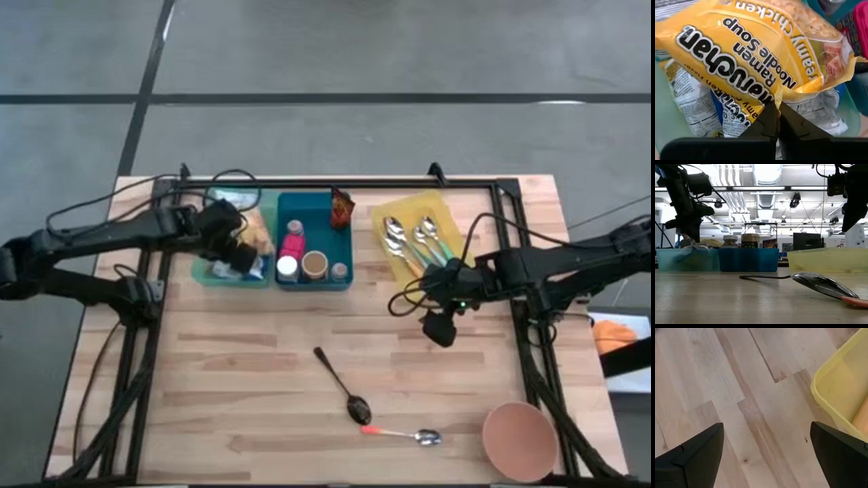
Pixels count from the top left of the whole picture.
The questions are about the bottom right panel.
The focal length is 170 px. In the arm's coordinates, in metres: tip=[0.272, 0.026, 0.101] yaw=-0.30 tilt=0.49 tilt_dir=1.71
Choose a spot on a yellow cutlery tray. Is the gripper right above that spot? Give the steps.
Yellow cutlery tray: pixel (834, 388)
Where the gripper would land: (783, 424)
Offset right in the image ≈ 0.064 m
Offset up in the image ≈ 0.045 m
Image right, in the arm's axes = (cos(yaw), sin(yaw)) = (cos(-0.30), sin(-0.30)) = (0.955, -0.296)
Image up, in the arm's axes = (-sin(yaw), cos(yaw)) = (0.296, 0.955)
Move = offset right × image right + offset up × image up = 0.064 × (0.955, -0.296) + 0.045 × (0.296, 0.955) = (0.074, 0.024) m
Target = tip + move = (0.272, 0.026) + (0.074, 0.024) = (0.346, 0.050) m
Distance to move = √(0.074² + 0.024²) = 0.078 m
Lined up (within 0.02 m)? 0.078 ≥ 0.02, so no
